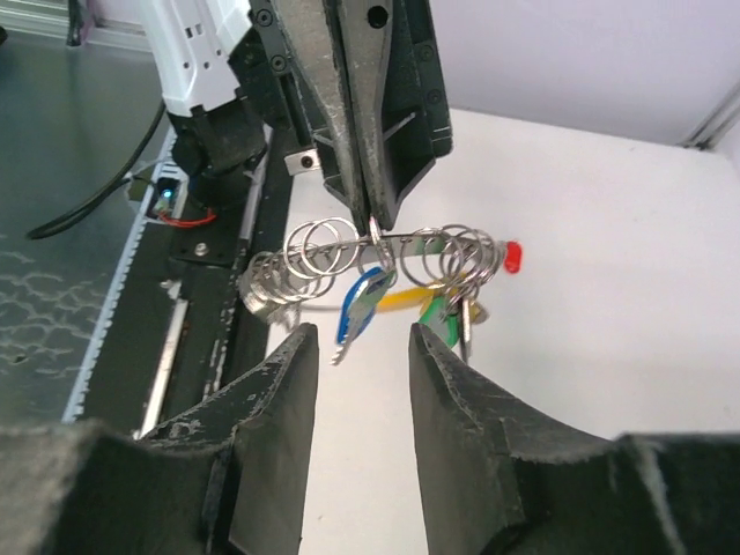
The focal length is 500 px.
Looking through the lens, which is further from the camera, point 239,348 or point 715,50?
point 715,50

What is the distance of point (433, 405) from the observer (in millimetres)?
91

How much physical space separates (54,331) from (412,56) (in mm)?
448

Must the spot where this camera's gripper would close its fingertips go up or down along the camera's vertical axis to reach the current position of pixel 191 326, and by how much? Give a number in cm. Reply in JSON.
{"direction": "down", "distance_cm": 3.3}

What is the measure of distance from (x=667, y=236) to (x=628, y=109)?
266 millimetres

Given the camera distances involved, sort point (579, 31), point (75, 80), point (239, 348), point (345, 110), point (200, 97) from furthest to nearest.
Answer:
point (579, 31) → point (75, 80) → point (239, 348) → point (200, 97) → point (345, 110)

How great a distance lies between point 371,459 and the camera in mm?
470

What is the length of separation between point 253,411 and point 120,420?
0.432 metres

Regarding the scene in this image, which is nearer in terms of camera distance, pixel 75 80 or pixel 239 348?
pixel 239 348

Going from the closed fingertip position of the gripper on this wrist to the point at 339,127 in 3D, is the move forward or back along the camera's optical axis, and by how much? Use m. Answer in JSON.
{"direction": "forward", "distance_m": 0.023}

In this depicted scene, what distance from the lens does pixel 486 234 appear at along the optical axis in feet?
2.092

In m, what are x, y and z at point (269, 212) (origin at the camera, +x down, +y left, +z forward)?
(-0.080, 0.123, 0.611)

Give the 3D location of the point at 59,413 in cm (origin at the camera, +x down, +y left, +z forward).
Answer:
(12.2, 27.9, 44.3)

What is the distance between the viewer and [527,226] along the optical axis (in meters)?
0.665

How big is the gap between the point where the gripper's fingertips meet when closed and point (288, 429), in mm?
65

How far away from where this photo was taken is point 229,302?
0.530 m

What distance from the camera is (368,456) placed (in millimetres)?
471

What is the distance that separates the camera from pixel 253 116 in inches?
19.44

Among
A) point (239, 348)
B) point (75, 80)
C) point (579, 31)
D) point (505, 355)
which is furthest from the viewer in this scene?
point (579, 31)

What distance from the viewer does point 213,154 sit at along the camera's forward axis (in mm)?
481

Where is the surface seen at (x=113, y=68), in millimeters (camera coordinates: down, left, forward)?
(-291, 358, 688)

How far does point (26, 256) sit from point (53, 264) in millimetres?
31

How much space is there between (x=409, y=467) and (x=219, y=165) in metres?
0.347

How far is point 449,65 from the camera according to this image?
786mm

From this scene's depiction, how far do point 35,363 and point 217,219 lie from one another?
0.232 m

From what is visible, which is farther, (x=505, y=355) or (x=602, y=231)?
(x=602, y=231)

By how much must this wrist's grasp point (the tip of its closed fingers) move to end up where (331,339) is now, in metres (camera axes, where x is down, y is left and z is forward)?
(0.048, 0.039, 0.378)
